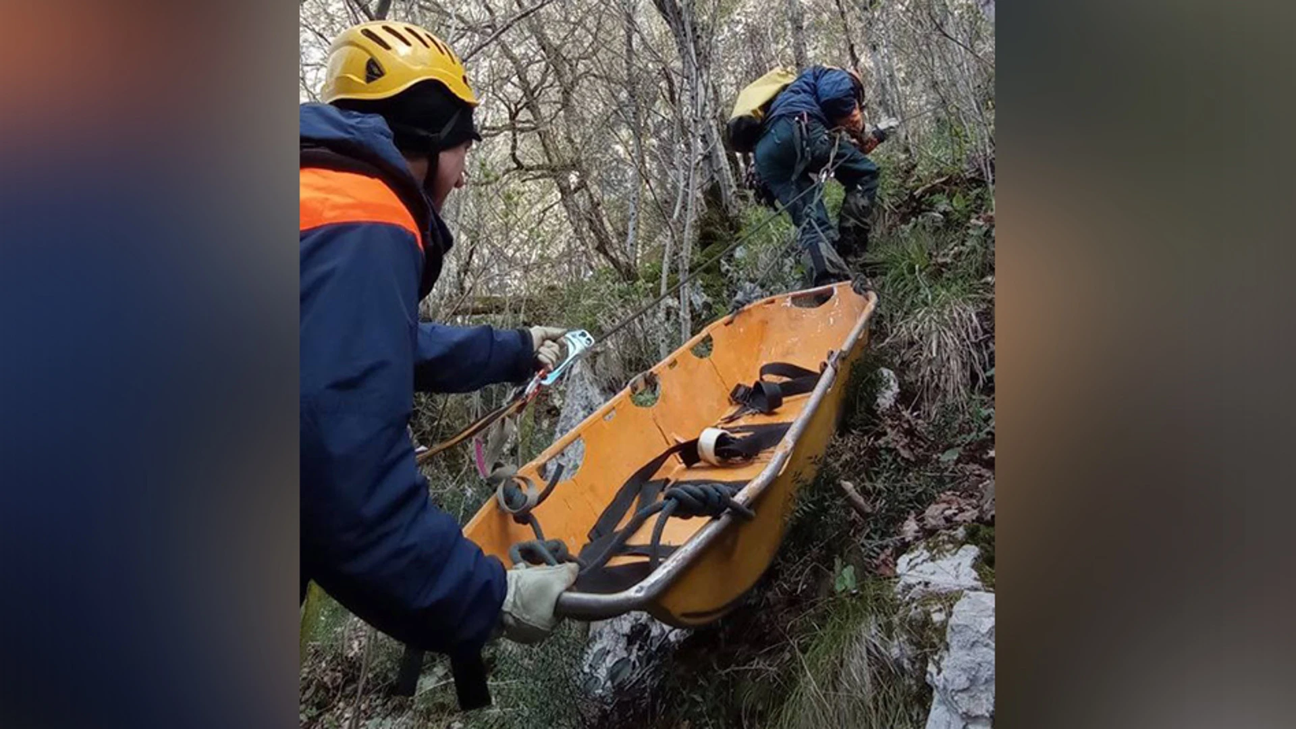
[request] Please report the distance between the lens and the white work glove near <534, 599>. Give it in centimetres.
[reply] Around 193.0 centimetres
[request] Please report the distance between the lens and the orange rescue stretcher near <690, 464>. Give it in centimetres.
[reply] Around 247.6 centimetres
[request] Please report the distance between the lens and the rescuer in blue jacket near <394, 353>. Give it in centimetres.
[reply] Around 187.1 centimetres
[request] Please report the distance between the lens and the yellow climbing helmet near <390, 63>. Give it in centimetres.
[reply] Around 199.9 centimetres
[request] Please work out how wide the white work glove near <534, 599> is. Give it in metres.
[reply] Around 0.119 metres
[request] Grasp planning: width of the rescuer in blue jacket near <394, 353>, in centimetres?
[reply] Around 44.2 centimetres
